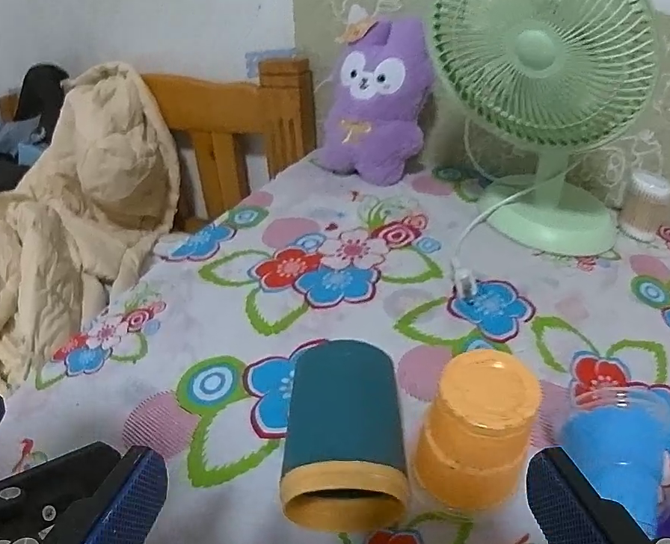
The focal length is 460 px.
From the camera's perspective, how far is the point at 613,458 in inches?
7.70

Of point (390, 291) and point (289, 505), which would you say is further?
point (390, 291)

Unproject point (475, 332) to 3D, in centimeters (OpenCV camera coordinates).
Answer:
(11.5, 4.8, 36.1)

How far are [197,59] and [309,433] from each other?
0.72 m

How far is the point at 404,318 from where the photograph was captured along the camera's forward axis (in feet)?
1.25

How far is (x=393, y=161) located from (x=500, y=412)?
1.408 feet

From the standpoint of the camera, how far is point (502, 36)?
34.0 cm

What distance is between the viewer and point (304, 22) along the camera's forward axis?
62.1 cm

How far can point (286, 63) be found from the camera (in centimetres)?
61.9

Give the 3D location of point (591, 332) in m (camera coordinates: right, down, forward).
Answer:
(0.223, 0.048, 0.355)

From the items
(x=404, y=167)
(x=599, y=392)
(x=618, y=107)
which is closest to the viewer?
(x=599, y=392)

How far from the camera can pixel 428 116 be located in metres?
0.62

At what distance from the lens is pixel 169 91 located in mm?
743

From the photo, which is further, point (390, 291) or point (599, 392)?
point (390, 291)

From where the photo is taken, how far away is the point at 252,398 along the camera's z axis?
12.38 inches

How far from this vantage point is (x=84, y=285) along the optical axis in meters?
0.57

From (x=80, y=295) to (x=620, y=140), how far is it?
0.74 m

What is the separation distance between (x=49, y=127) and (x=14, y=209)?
14.01 inches

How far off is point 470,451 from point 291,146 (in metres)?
0.58

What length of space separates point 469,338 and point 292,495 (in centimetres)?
20.6

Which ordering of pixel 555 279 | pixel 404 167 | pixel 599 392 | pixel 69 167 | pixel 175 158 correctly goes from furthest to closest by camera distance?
1. pixel 175 158
2. pixel 69 167
3. pixel 404 167
4. pixel 555 279
5. pixel 599 392

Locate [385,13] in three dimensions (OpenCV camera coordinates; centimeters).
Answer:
(6.7, -36.1, 56.5)

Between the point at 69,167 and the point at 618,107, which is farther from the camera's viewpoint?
the point at 69,167
